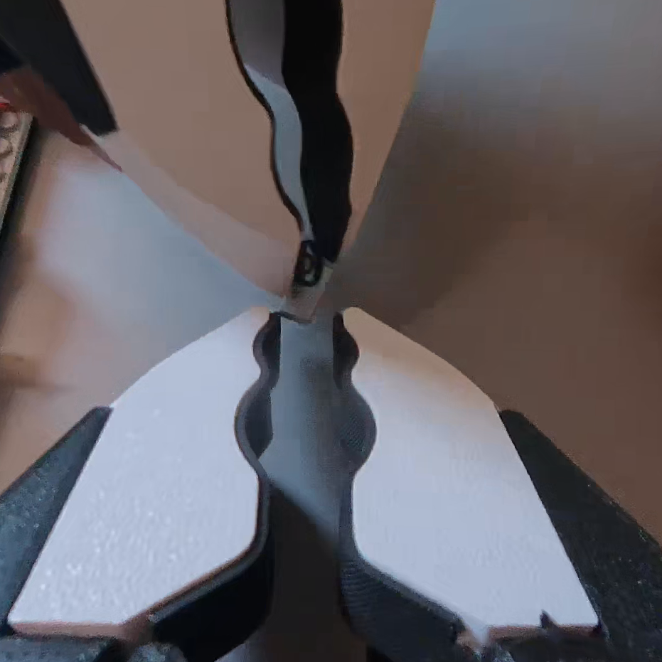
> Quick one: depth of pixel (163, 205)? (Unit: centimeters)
9.9 cm.
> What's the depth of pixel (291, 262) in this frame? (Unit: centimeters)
11.8 cm.
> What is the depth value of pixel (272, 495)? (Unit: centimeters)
14.2 cm.
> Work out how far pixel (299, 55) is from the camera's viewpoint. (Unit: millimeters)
107 mm.
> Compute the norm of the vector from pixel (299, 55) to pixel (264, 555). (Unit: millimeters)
86 mm.
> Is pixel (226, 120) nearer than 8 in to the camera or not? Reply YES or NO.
YES.
